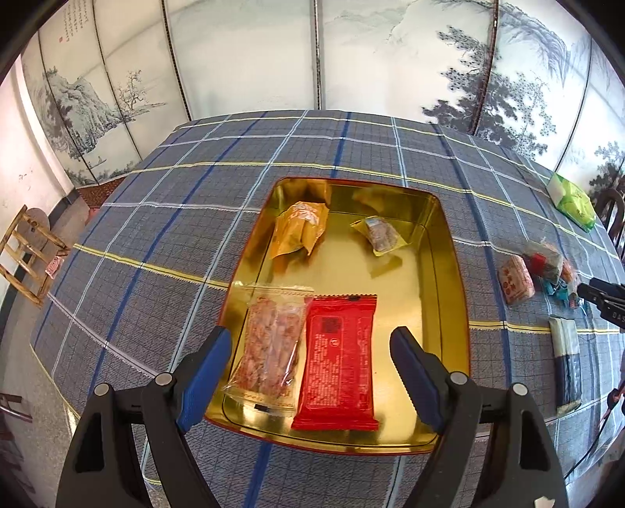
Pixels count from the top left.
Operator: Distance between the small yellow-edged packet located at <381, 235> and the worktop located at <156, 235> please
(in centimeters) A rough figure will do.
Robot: Approximately 28 centimeters.
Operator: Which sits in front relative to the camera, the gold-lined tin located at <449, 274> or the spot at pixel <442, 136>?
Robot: It looks like the gold-lined tin located at <449, 274> is nearer.
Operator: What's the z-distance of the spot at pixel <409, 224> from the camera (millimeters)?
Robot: Roughly 264 millimeters.
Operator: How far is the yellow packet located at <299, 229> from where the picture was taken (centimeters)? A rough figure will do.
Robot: The depth is 22 centimeters.
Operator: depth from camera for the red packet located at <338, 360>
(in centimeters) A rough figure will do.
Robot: 17 centimeters from the camera.
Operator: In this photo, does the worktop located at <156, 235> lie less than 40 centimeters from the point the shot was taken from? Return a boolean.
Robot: true
